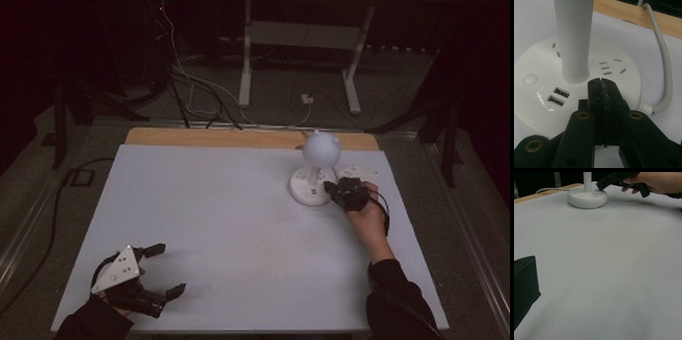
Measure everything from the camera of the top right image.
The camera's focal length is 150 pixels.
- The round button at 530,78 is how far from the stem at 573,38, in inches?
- About 2.2 in apart.
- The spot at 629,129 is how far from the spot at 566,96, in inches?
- About 2.6 in apart.
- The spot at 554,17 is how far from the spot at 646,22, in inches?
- About 6.6 in apart.
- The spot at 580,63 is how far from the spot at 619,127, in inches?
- About 2.2 in apart.
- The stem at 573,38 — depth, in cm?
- Its depth is about 9.5 cm.
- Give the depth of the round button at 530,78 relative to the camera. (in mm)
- Depth: 125 mm.
